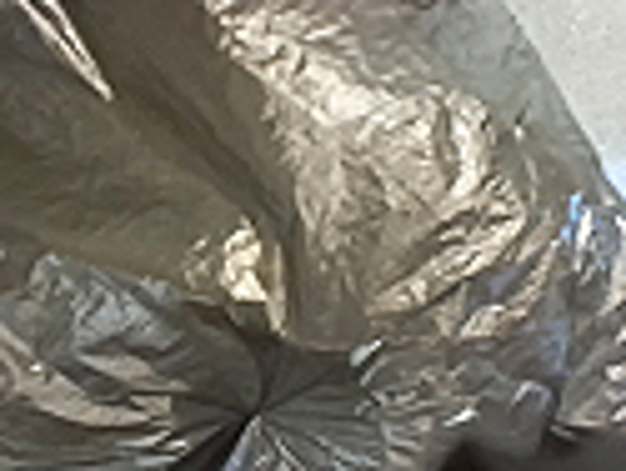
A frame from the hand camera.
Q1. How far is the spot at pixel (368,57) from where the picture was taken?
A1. Along the camera's viewing axis, the spot at pixel (368,57) is 11.6 cm out.

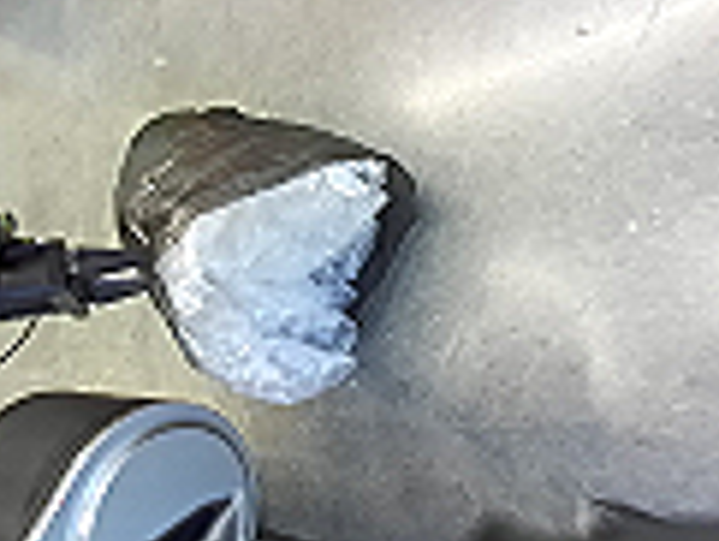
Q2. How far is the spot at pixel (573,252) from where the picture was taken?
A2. Along the camera's viewing axis, the spot at pixel (573,252) is 48.9 cm out.

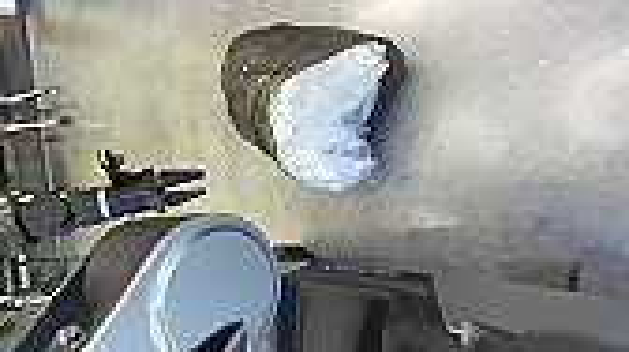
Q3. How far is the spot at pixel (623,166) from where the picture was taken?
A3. Along the camera's viewing axis, the spot at pixel (623,166) is 43.5 cm out.

